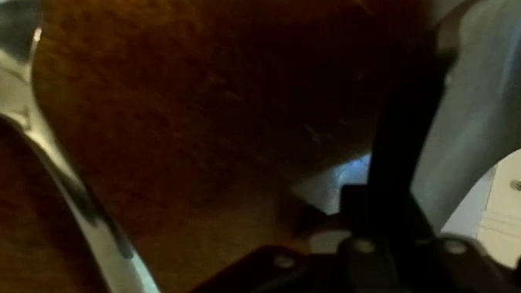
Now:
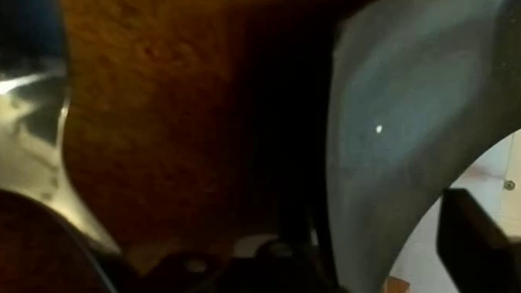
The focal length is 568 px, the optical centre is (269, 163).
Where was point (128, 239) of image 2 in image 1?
[95, 169]
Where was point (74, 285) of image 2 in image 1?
[41, 204]
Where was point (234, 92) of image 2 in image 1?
[209, 45]
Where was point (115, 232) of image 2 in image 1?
[81, 161]
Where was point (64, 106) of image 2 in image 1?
[36, 34]
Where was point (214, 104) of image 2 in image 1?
[187, 54]
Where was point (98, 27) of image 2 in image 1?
out of view
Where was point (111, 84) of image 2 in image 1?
[86, 22]
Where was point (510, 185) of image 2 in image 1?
out of view
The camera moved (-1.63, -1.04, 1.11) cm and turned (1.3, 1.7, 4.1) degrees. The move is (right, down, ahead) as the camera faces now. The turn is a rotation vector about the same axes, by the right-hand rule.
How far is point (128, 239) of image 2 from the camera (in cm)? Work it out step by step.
Same point in image 1: (95, 169)
Lens distortion: small
With the camera's turn undone = (95, 169) rotated by (-1.3, -1.7, -4.1) degrees = (78, 195)
Shift in x = 78 - 128 = -50 px
Pixels from centre = 78 - 269 = -191 px
Depth = (focal length * move right - pixels from centre * move ahead) / shift = (568 * (-1.63) - (-191) * 1.11) / (-50) = (-925.84 - (-212.01)) / (-50) = -713.83 / (-50) = 14.3 cm
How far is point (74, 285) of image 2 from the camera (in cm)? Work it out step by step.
Same point in image 1: (41, 204)
Lens distortion: small
With the camera's turn undone = (41, 204) rotated by (-1.3, -1.7, -4.1) degrees = (25, 235)
Shift in y = 235 - 285 = -50 px
Pixels from centre = 235 - 163 = 72 px
Depth = (focal length * move down - pixels from centre * move ahead) / shift = (568 * (-1.04) - 72 * 1.11) / (-50) = (-590.72 - 79.92) / (-50) = -670.64 / (-50) = 13.4 cm
